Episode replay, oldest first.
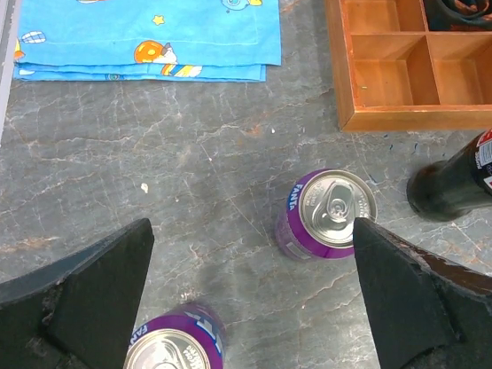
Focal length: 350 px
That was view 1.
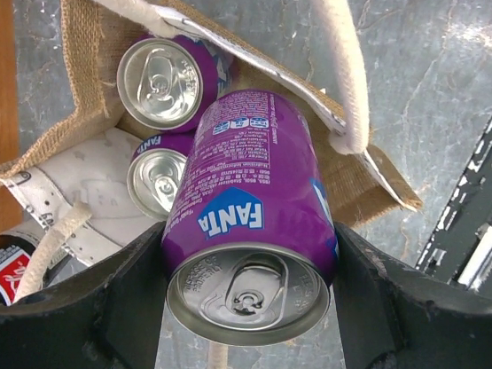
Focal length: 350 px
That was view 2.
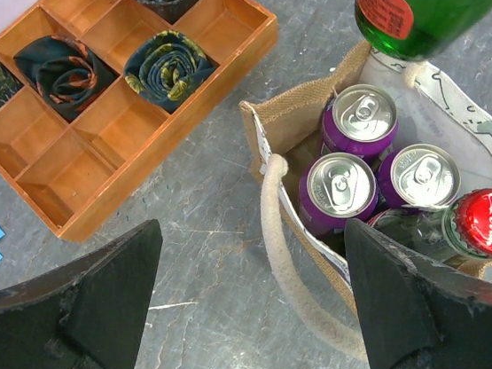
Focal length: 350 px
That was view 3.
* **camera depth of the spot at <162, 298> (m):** 0.378
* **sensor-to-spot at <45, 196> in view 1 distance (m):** 0.343
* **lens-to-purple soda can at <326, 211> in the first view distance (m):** 0.230
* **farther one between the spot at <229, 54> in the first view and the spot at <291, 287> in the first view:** spot at <229, 54> in the first view
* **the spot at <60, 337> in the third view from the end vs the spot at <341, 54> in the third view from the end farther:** spot at <341, 54> in the third view from the end
